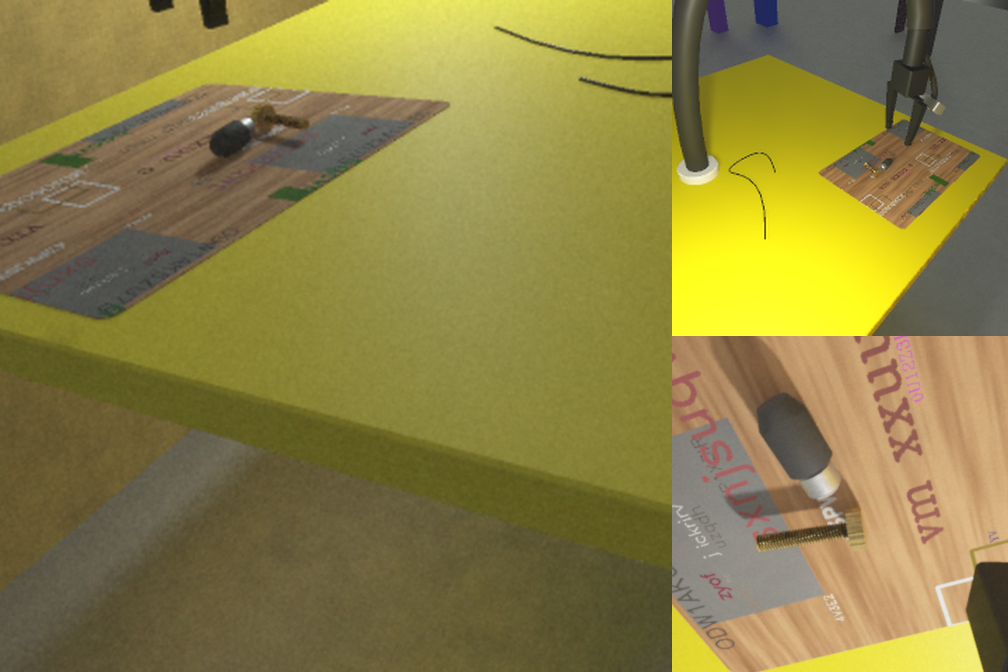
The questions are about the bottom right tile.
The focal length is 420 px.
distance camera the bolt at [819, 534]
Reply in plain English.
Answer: I'd estimate 0.187 m.
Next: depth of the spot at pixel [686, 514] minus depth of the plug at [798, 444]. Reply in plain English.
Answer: That's about 0.042 m.
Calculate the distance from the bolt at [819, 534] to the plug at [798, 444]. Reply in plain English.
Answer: Approximately 0.049 m.
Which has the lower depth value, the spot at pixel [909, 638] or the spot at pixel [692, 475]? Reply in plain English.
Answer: The spot at pixel [692, 475] is closer to the camera.
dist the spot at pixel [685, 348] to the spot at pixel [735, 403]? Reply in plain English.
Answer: 0.025 m or so.
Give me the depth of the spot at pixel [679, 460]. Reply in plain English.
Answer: Roughly 0.179 m from the viewpoint.
